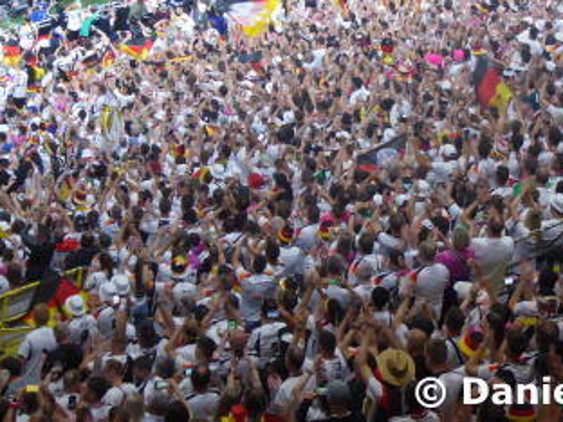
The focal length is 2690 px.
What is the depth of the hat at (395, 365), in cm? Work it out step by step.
Opposite edges: (376, 367), (415, 367)
True span ≈ 34.5 cm
Apparent span = 415 - 376 = 39 px
Distance = focal length · true span / apparent span = 2690 · 34.5 / 39 = 2379.6 cm
